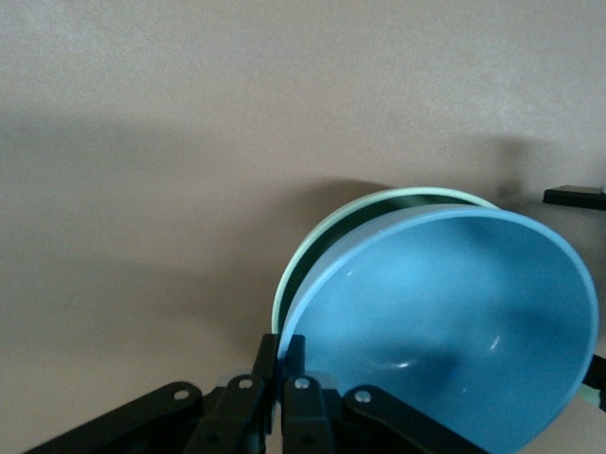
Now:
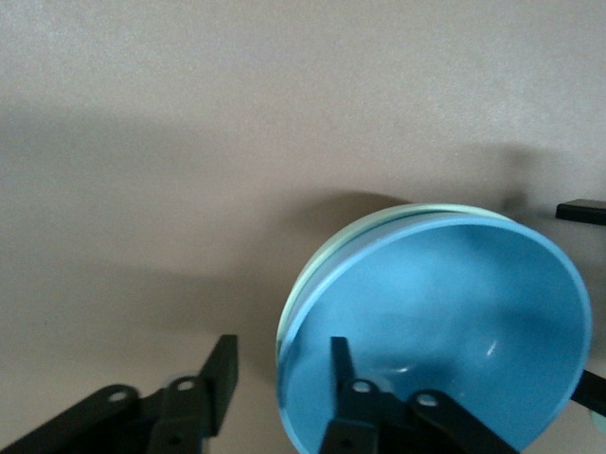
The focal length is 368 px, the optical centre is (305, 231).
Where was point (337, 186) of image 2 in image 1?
[336, 175]
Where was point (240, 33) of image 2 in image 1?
[244, 33]
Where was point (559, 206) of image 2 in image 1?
[546, 192]
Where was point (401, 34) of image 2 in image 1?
[394, 32]
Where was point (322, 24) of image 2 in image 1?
[320, 23]
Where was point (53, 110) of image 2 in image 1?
[72, 106]
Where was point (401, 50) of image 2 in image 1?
[394, 47]
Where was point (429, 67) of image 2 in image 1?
[421, 63]
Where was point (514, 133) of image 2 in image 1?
[502, 124]
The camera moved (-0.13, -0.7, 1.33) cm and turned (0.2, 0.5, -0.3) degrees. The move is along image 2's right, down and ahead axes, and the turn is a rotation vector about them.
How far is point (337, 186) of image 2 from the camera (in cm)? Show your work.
Match in image 1: (336, 175)
Lens distortion: small
Corrected for the turn = (336, 175) rotated by (-0.2, -0.5, 0.3) degrees = (333, 177)
Shift in y = 177 - 186 = -9 px, too small to triangulate
Depth by eye ~ 19.3 cm
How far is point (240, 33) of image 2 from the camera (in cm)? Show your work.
Match in image 1: (244, 33)
Lens distortion: small
Corrected for the turn = (244, 33) rotated by (-0.2, -0.5, 0.3) degrees = (242, 34)
Shift in x = 242 - 240 = 2 px, too small to triangulate
Depth by eye ~ 17.0 cm
